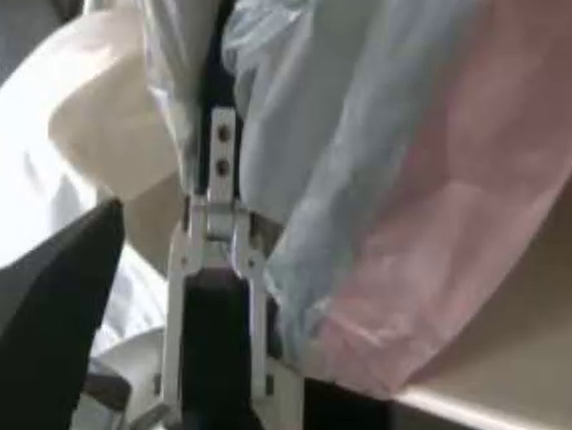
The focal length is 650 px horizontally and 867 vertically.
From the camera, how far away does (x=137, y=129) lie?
0.431 metres

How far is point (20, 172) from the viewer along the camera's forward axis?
0.401 meters

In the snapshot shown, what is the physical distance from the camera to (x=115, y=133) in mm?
418

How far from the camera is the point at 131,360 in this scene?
47.6 centimetres
